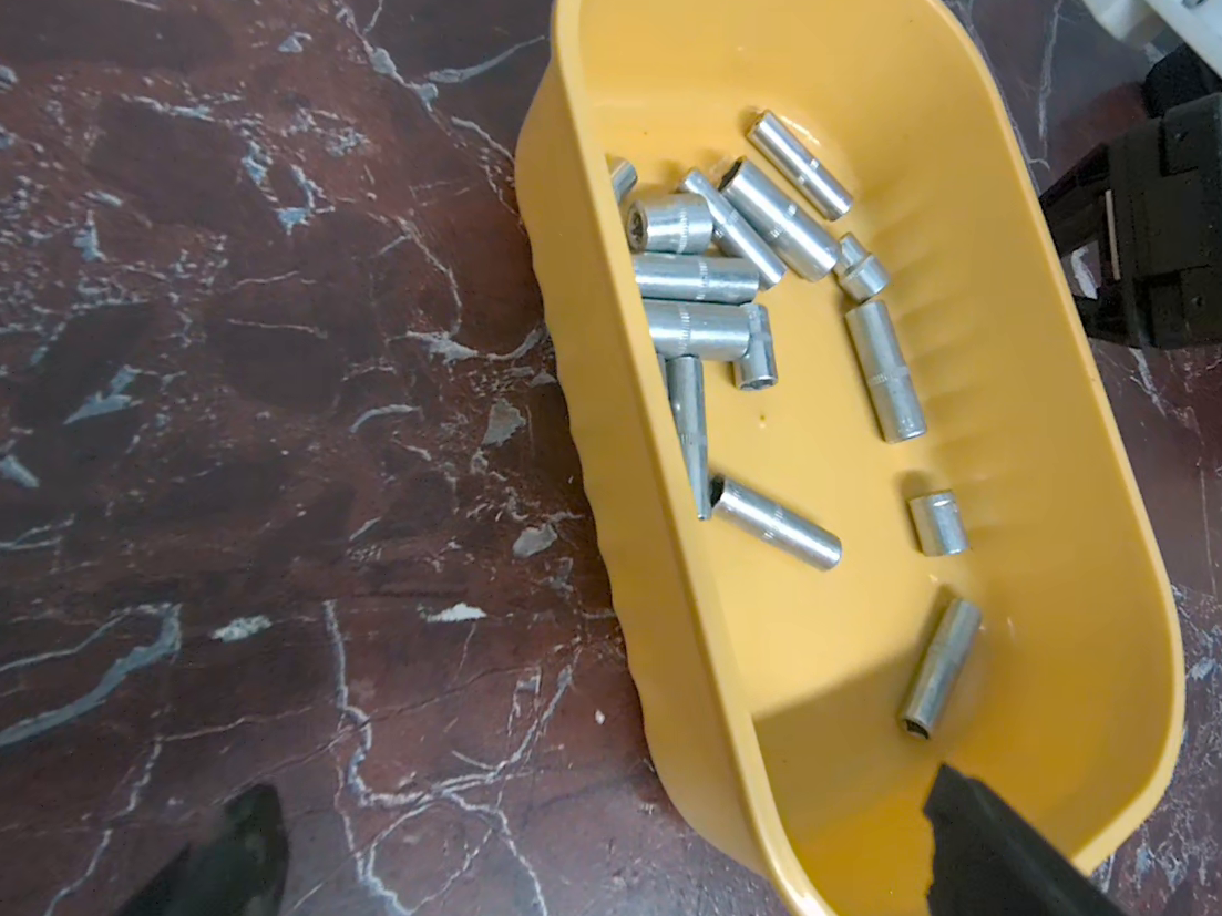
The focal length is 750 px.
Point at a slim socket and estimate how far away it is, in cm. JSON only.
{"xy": [950, 645], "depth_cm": 25.1}
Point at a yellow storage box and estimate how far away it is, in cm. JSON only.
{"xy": [714, 17], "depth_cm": 23.2}
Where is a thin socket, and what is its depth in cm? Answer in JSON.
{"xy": [750, 511], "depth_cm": 22.4}
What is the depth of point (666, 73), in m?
0.25
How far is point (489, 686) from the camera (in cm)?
19.1
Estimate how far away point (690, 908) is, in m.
0.20
